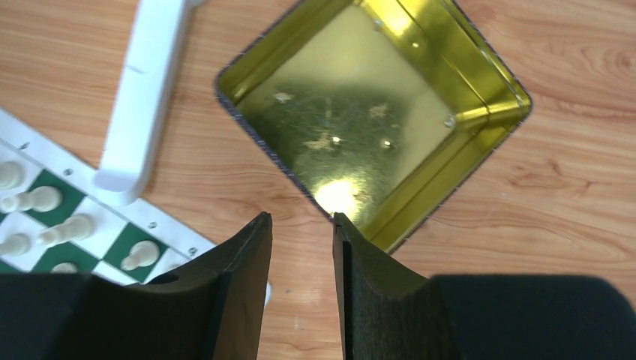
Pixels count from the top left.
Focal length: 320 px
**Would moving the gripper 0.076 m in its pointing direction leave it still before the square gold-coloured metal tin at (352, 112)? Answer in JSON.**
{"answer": true}

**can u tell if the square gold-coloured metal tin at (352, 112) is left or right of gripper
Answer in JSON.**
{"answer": "right"}

